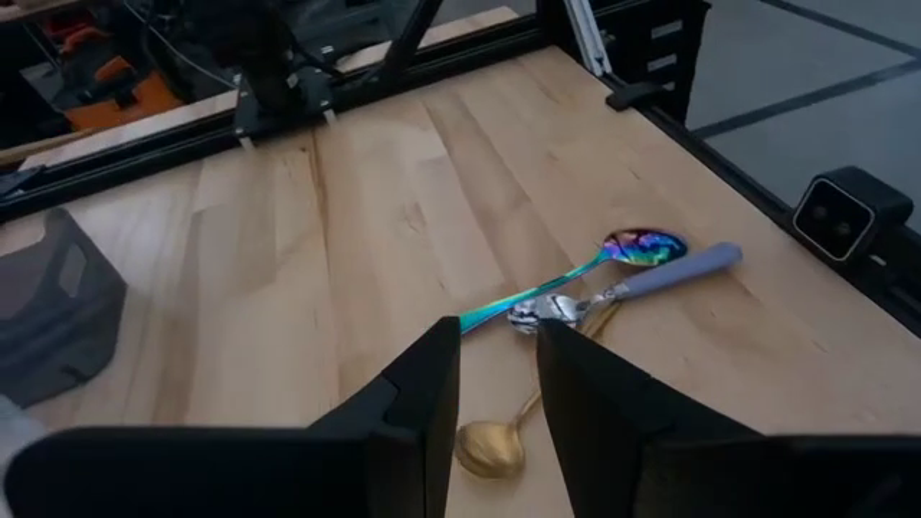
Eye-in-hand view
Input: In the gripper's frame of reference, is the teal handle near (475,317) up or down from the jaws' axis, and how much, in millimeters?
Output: down 90 mm
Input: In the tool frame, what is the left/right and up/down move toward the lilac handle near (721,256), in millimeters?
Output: right 165 mm and down 48 mm
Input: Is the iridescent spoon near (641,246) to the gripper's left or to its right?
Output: right
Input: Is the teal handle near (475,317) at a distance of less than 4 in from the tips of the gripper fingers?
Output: no
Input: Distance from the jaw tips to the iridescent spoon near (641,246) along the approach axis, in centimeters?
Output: about 22.2 cm
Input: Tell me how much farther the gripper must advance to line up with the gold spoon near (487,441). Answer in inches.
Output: about 4.4 in
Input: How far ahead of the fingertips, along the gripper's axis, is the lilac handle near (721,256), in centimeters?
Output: about 20.3 cm
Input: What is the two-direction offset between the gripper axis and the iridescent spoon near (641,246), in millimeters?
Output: right 116 mm and down 47 mm
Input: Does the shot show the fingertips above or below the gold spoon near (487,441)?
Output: above
